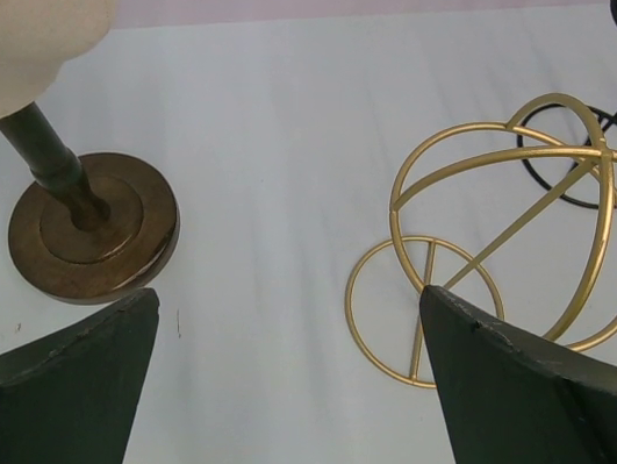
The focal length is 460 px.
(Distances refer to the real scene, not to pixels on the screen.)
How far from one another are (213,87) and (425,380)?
0.388 meters

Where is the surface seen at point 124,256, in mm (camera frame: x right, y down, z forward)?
(-165, 22, 401)

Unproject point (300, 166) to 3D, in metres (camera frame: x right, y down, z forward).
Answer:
(-0.009, -0.069, 0.485)

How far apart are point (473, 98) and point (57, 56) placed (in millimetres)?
470

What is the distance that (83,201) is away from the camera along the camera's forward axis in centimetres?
37.5

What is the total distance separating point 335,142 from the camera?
1.648ft

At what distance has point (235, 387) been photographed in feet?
1.240

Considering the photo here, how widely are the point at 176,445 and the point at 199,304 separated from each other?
0.391 ft

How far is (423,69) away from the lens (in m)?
0.561

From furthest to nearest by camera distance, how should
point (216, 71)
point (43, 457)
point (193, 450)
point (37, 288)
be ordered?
point (216, 71) → point (37, 288) → point (193, 450) → point (43, 457)

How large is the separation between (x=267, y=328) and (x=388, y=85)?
32.4 centimetres

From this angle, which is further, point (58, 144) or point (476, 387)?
point (58, 144)

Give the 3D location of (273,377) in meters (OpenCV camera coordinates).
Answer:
(-0.030, 0.124, 0.384)

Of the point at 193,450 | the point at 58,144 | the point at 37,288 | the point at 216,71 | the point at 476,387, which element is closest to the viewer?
the point at 476,387

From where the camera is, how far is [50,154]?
12.51 inches

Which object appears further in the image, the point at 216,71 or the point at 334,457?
the point at 216,71

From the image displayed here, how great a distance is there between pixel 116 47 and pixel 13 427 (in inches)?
22.50

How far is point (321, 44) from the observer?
570mm

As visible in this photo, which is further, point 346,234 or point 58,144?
point 346,234

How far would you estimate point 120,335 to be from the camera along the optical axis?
0.375 feet

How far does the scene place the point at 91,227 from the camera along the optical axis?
1.320 ft

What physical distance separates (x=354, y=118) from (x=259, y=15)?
193 mm

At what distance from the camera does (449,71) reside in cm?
56.3
